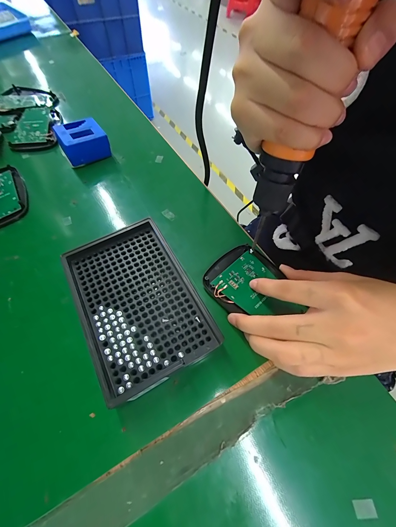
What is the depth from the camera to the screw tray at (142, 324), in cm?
20.3
